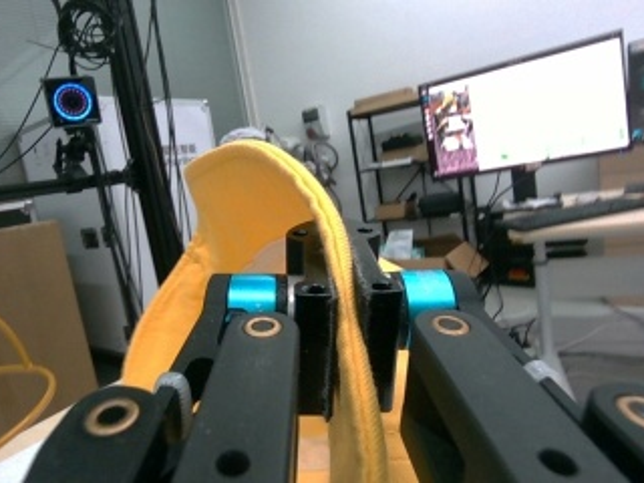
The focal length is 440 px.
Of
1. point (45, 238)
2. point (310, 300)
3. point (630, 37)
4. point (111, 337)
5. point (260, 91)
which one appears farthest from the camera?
point (260, 91)

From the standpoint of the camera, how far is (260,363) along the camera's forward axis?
2.43 inches

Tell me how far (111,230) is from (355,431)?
52.85 inches

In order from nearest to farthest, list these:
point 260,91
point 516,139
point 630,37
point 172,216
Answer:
point 172,216 → point 516,139 → point 630,37 → point 260,91

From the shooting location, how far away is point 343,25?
10.961 feet

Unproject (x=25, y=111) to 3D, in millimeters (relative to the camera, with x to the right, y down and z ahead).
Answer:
(-1770, -776, 2446)

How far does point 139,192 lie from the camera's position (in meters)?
1.39

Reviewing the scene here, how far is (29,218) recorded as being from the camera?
192.4 centimetres

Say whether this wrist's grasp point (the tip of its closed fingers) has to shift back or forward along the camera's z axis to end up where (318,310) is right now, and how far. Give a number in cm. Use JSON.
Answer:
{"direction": "back", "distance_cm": 3.1}

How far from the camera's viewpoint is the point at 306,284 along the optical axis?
86 millimetres

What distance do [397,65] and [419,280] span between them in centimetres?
341.4

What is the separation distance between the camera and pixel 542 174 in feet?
9.47

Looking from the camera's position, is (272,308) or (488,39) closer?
(272,308)

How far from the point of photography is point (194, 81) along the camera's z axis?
135.03 inches

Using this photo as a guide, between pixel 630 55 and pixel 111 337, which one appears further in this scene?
pixel 111 337

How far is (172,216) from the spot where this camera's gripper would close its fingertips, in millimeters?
1416

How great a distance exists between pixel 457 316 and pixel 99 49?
1466mm

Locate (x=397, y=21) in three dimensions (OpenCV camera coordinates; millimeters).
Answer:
(528, -1564, 3144)

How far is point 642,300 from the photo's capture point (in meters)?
2.24

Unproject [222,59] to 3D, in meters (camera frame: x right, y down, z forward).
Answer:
(-0.860, -1.567, 3.688)

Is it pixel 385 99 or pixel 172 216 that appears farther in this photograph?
pixel 385 99

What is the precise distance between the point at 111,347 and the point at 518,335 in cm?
200.7

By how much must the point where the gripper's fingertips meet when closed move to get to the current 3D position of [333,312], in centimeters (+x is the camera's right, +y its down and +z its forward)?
(0.3, 0.7, -2.9)

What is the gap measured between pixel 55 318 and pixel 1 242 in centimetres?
38.2

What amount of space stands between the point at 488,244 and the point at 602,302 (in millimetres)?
636

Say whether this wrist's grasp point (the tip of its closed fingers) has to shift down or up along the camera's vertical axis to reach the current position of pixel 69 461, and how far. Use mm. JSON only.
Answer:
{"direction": "down", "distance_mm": 18}

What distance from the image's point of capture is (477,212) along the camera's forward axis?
276.0cm
